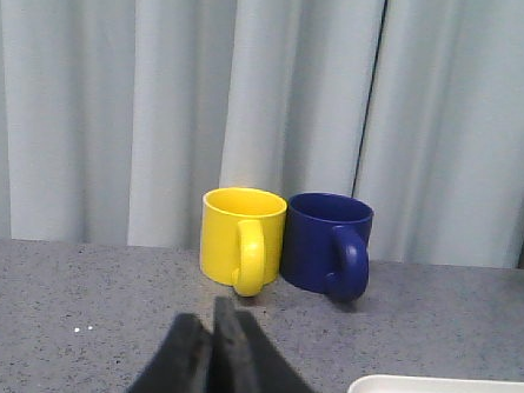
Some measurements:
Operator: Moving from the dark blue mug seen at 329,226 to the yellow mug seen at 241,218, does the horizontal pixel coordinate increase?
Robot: no
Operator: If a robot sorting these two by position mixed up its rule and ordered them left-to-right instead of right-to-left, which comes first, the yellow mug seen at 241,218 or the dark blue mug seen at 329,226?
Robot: the yellow mug
